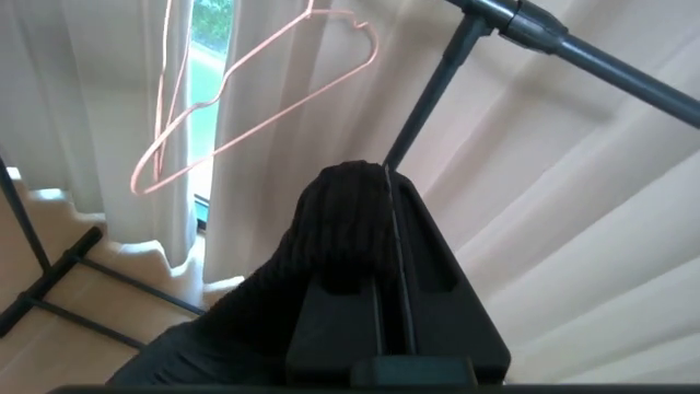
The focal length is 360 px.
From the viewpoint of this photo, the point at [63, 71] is 0.71 meters away.
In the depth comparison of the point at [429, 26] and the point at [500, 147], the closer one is the point at [429, 26].
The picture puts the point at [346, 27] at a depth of 0.53 meters.
